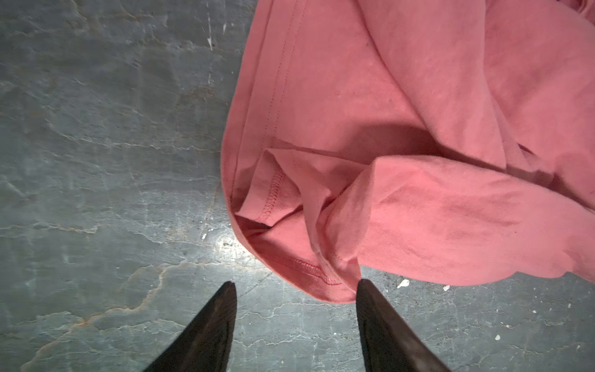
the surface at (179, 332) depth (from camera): 0.161 m
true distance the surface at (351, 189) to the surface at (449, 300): 0.189 m
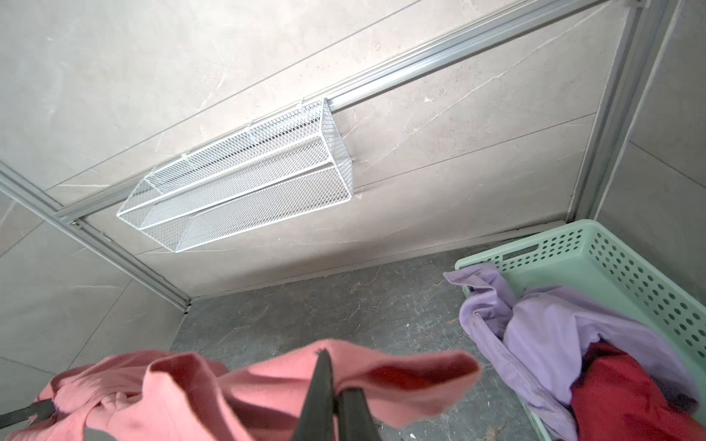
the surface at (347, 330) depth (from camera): 0.576 m
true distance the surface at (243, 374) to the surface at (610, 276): 0.618 m
